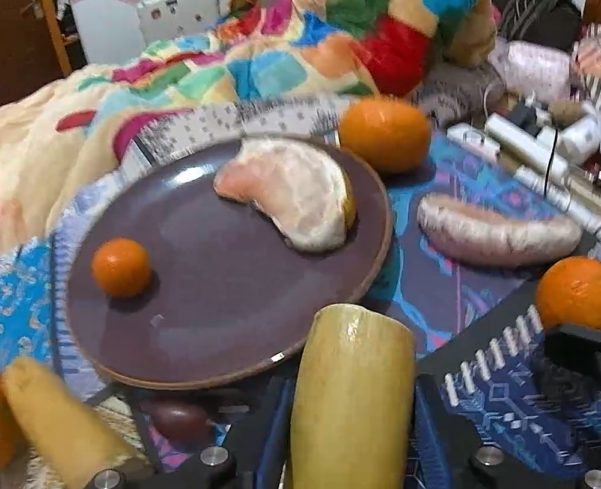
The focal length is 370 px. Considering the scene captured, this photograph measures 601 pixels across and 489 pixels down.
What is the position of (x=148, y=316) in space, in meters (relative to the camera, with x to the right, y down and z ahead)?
(-0.081, 0.036, 0.182)

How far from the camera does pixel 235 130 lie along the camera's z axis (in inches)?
12.64

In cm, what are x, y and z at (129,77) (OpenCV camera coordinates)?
(-42.0, -40.8, 75.8)

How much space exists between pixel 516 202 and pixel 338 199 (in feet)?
0.40

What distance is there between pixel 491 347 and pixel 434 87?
0.60m

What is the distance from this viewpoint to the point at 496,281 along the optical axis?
17.2 cm

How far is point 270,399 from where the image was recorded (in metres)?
0.10

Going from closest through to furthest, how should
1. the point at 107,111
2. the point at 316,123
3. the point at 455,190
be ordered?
the point at 455,190 → the point at 316,123 → the point at 107,111

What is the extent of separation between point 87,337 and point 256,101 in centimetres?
30.1

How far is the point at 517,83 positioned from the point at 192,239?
34.69 inches

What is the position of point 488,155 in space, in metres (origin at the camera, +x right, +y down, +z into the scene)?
(0.290, -0.149, 0.520)

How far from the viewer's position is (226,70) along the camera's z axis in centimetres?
53.0

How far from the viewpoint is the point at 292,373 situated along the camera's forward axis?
0.15 meters

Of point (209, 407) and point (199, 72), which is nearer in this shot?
point (209, 407)

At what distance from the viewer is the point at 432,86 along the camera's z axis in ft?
2.01

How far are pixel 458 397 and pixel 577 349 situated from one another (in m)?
0.06

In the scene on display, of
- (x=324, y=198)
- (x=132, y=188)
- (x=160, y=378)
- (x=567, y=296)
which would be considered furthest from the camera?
(x=132, y=188)

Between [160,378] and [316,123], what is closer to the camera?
[160,378]

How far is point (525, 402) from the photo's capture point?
0.403 feet

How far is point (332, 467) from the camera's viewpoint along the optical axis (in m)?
0.08

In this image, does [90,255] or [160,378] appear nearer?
[160,378]

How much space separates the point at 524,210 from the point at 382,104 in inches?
4.57

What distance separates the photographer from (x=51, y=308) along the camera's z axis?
212 mm
